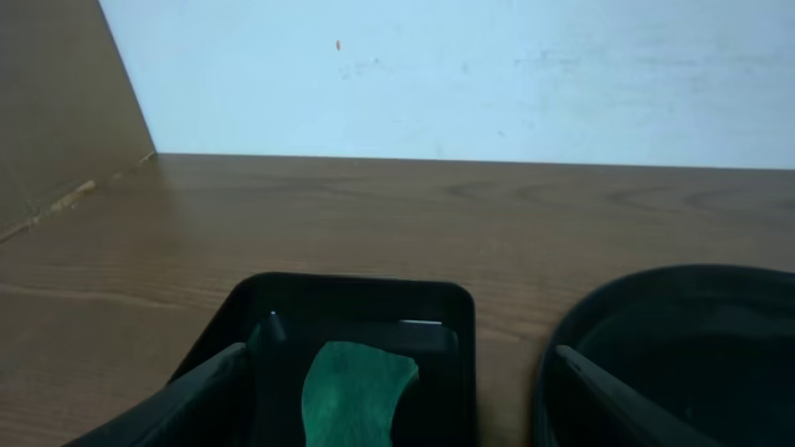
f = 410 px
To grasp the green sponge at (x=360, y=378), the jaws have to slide left.
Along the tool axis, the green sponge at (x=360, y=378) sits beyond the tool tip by 114 millimetres.
